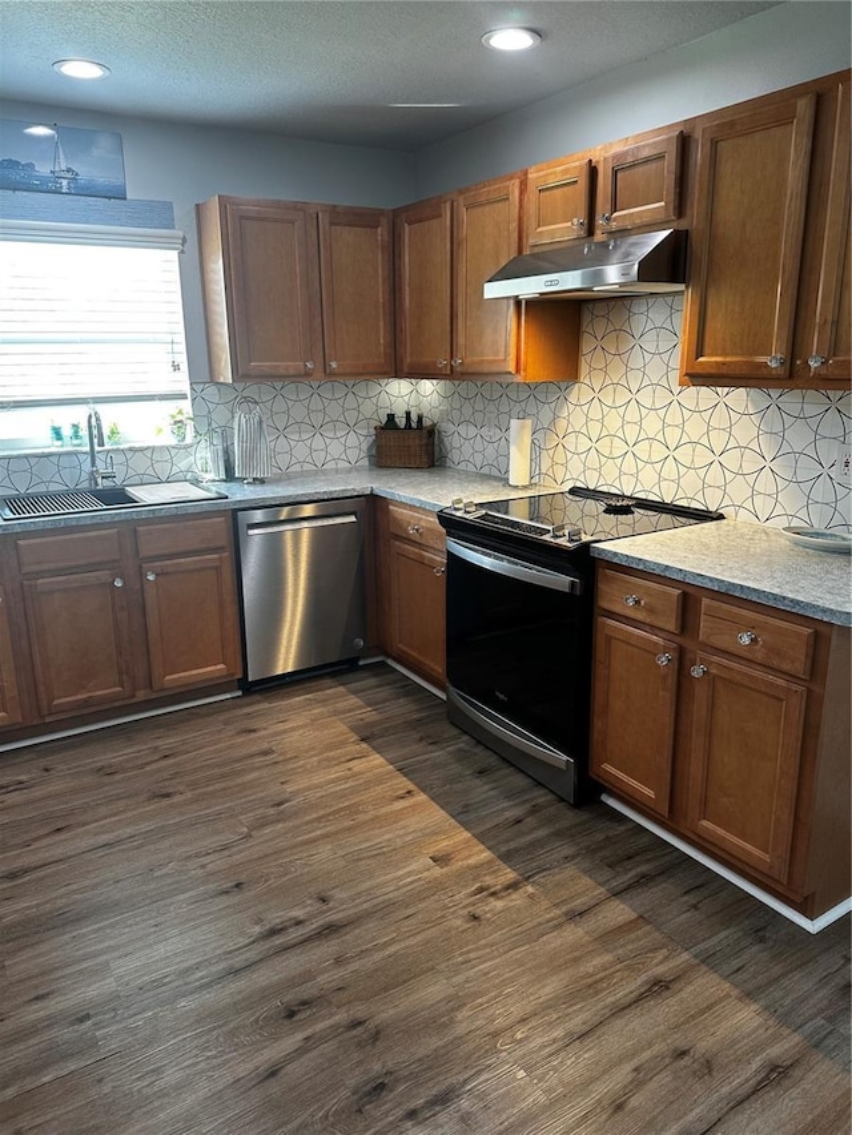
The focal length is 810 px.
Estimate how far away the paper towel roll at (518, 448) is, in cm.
358.6
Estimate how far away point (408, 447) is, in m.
4.273
